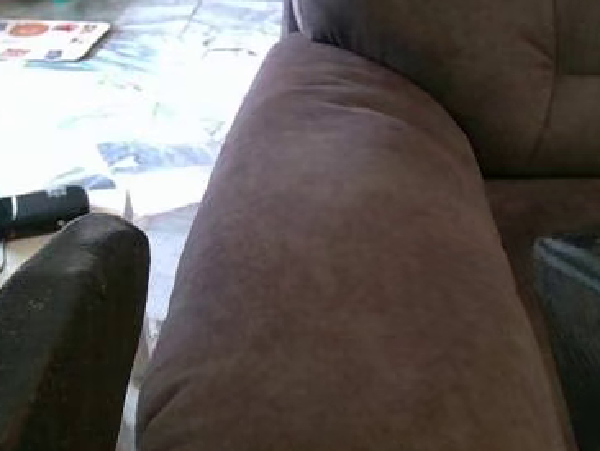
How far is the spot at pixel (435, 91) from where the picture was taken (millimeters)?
784 mm
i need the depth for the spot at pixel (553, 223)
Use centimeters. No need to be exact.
73 cm
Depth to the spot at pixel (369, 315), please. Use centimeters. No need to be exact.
42 cm
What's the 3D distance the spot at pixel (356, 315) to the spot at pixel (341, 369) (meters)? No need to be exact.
0.04 m
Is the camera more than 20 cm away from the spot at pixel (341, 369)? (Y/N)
Y
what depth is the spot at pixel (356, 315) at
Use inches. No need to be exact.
16 in
